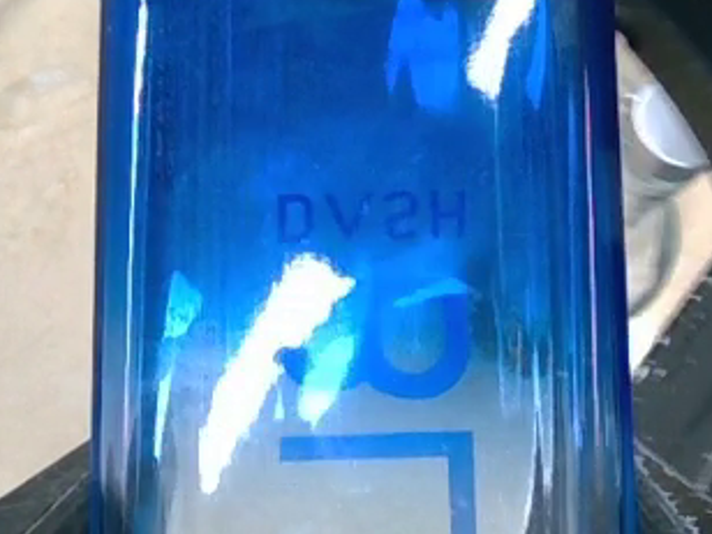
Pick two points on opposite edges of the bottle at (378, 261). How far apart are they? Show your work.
Actual span ≈ 5.7 cm
Edges: (100, 261), (620, 261)
Span in pixels = 620 - 100 = 520 px
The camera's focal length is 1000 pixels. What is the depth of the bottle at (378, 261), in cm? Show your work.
Distance = focal length * actual span / span in pixels = 1000 * 5.7 / 520 = 11.0 cm
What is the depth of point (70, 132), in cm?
52.6
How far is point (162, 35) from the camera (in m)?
0.11
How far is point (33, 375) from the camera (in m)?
0.49
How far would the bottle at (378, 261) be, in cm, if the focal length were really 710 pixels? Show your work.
Distance = focal length * actual span / span in pixels = 710 * 5.7 / 520 = 7.8 cm
